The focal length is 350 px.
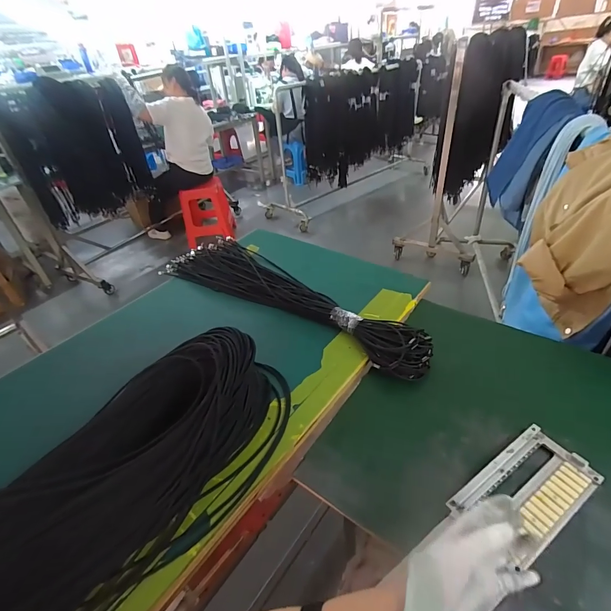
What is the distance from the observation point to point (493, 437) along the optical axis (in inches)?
21.76

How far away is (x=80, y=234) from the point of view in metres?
2.437

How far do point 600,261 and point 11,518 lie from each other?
105.3 centimetres

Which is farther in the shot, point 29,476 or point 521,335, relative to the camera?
point 521,335

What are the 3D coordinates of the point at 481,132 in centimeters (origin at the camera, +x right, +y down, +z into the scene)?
(102.4, -100.7, 201.9)

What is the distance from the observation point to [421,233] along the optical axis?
2.333 meters

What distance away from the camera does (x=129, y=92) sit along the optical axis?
7.593 feet

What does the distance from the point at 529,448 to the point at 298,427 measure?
347 millimetres

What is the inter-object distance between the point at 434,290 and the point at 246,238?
4.432 ft

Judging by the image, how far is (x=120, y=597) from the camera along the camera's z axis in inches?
16.20

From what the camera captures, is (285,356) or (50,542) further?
(285,356)

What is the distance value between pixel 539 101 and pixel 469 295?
931mm

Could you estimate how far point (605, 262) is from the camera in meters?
0.677

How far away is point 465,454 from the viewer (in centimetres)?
52.4

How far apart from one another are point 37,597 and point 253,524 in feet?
1.506

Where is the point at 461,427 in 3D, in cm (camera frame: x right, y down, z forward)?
(24.9, 19.4, 55.5)

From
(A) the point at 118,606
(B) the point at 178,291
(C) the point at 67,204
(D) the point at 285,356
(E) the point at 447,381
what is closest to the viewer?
(A) the point at 118,606

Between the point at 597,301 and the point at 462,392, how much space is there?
0.374 metres

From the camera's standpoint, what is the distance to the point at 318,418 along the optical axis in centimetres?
58.5

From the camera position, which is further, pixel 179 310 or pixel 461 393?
pixel 179 310

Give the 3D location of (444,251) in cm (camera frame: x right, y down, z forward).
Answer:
(91.5, -35.4, 229.2)

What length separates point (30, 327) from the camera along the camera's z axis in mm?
2066

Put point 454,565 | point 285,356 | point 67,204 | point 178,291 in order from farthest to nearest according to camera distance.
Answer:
point 67,204 > point 178,291 > point 285,356 > point 454,565
